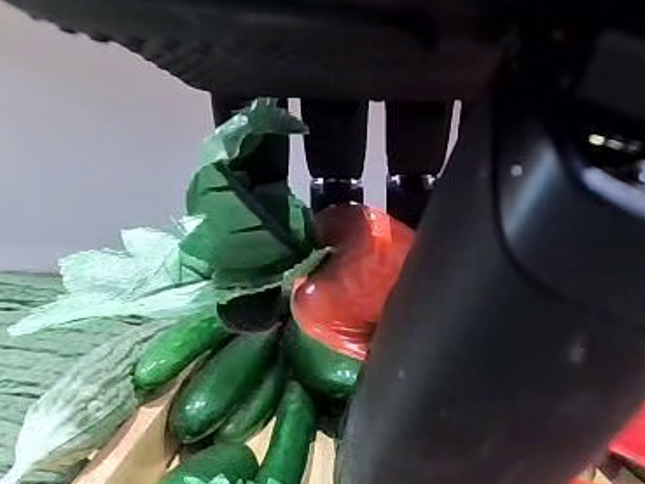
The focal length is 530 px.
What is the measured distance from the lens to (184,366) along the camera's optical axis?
0.358m

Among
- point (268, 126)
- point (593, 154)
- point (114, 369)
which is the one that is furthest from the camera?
point (114, 369)

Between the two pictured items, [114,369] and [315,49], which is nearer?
[315,49]

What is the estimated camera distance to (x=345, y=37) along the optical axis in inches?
2.40

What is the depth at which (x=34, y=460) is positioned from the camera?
0.819ft

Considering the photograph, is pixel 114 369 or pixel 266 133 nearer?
pixel 266 133

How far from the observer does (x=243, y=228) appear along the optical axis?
0.118 meters

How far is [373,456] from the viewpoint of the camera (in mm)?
86

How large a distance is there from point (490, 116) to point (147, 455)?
300 mm

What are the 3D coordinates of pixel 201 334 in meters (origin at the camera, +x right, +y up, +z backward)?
(-0.082, -0.063, -0.379)

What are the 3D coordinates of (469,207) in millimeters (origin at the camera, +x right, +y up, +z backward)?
(17, 4, -61)

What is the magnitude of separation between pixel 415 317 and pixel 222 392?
0.311 m

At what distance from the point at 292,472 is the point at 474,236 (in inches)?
11.24

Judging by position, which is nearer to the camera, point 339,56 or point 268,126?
point 339,56

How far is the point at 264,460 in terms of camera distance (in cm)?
32.7

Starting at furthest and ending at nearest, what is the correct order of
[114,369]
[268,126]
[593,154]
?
1. [114,369]
2. [268,126]
3. [593,154]

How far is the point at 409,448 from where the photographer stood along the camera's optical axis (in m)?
0.078

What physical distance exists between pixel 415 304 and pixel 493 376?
14mm

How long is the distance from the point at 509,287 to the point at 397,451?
3.6cm

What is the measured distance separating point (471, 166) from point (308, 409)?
34.6 centimetres

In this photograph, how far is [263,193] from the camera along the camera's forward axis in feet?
0.409

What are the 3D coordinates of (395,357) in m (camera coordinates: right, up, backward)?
(0.011, -0.017, -0.077)

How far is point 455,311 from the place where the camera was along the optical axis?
6.5 cm
